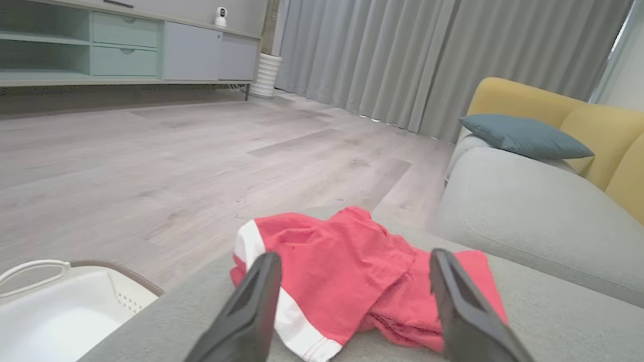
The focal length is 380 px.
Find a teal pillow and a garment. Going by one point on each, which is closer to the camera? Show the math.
Teal pillow: pixel (518, 135), depth ≈ 169.0 cm
Garment: pixel (354, 269), depth ≈ 32.4 cm
Comparison: 32.4 < 169.0
Closer: garment
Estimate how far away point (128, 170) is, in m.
1.365
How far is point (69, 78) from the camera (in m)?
1.646
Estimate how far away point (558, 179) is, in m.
1.317
